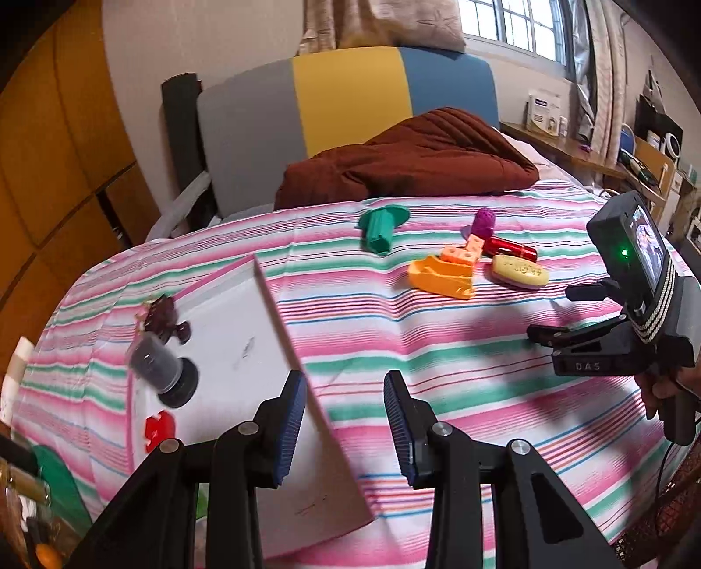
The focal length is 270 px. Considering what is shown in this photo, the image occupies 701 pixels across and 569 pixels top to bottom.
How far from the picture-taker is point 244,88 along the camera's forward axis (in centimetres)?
65.7

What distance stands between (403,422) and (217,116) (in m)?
1.057

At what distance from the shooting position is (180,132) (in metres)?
0.763

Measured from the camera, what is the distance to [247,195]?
0.888 metres

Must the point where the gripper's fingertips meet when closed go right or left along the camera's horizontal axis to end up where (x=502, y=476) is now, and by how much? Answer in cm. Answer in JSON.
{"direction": "right", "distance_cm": 4.7}

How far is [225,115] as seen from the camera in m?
0.706

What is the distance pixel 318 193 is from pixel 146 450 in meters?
0.440

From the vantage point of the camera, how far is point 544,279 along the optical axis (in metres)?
0.241

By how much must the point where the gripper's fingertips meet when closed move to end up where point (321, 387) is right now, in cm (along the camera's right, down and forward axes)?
(-1.9, 3.3, 8.3)

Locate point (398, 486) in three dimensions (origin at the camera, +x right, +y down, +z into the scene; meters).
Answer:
(0.037, 0.124, 0.152)

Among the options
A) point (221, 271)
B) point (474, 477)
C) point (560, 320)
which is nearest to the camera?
point (474, 477)

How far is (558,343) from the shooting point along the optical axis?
0.161m

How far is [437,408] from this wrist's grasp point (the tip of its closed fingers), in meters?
0.105

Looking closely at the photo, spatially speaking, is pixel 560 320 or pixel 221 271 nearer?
pixel 560 320

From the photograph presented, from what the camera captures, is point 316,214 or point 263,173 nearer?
point 316,214

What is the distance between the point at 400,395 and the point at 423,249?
258 mm

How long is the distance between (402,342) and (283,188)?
0.341 m

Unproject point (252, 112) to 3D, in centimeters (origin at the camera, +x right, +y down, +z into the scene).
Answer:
(-31.4, -66.0, 70.7)

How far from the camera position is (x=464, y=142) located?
1.526ft

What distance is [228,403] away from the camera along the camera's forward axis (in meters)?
0.212

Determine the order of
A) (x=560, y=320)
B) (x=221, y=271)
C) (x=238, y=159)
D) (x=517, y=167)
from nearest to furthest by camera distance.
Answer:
(x=560, y=320) → (x=221, y=271) → (x=517, y=167) → (x=238, y=159)

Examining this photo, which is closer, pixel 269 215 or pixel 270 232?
pixel 270 232

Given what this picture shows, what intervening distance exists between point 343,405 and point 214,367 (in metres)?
0.135

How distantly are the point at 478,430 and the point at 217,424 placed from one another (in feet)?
0.700

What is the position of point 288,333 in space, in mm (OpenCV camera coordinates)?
(-48, 24, 224)

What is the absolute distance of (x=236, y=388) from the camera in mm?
222

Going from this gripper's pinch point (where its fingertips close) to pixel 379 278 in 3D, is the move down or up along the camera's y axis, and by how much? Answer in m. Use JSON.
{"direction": "up", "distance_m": 0.065}
